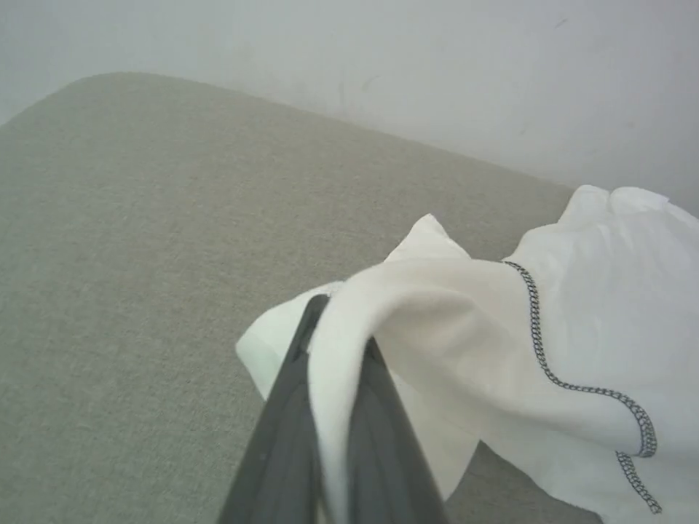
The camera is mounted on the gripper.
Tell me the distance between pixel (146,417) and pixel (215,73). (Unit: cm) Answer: I get 48.1 cm.
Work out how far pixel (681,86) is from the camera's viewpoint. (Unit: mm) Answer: About 412 mm.
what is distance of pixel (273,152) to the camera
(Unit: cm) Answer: Depth: 34.8 cm.
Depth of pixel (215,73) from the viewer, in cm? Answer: I'd estimate 50.0 cm.
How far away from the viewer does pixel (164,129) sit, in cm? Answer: It's about 34.3 cm away.
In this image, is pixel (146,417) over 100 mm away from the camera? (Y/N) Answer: Y
